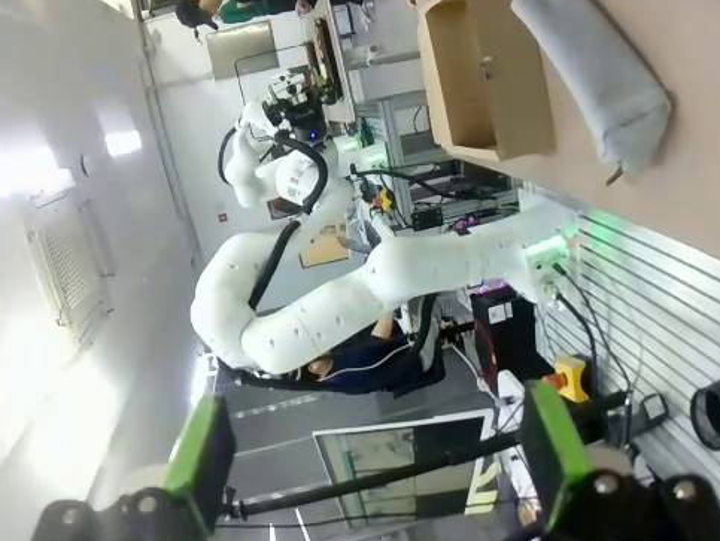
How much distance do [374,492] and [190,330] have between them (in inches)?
169.34

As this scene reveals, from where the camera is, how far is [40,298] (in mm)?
2388

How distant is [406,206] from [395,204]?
5.0cm

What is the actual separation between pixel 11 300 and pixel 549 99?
236.8 centimetres

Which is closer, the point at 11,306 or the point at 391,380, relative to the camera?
the point at 11,306

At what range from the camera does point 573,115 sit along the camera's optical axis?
0.602 m

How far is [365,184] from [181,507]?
2.692 meters

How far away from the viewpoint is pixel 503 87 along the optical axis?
633mm

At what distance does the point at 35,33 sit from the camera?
9.033 feet

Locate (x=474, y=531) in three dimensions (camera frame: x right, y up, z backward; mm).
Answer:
(863, -1947, -3618)

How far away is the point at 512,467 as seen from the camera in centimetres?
123.5

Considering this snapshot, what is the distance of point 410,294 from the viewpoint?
926mm

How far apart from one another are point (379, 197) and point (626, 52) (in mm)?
2166

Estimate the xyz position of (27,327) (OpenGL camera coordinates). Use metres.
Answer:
(-1.573, -0.277, -2.192)

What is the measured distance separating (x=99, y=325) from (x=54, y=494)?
1.239 metres

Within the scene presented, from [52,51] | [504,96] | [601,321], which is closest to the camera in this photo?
[504,96]

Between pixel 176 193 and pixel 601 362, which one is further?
pixel 176 193

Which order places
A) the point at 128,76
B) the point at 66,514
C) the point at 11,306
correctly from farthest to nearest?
the point at 128,76 > the point at 11,306 > the point at 66,514

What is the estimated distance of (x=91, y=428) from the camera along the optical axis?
253.6 centimetres

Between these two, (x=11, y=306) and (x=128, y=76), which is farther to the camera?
(x=128, y=76)

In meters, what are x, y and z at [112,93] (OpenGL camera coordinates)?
(-2.179, 1.561, -4.197)

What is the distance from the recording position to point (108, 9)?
4.415m

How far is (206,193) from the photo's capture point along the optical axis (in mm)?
5896
